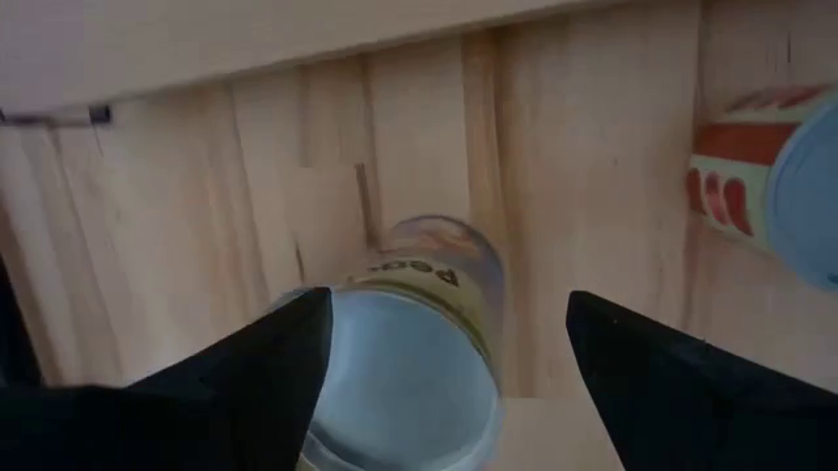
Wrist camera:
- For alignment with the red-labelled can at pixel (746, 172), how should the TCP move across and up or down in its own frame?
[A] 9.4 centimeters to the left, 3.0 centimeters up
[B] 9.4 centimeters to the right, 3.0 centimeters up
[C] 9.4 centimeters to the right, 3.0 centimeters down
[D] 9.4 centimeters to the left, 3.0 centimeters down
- B
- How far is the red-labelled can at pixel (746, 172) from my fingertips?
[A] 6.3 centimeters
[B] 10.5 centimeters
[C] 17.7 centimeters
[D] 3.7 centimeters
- B
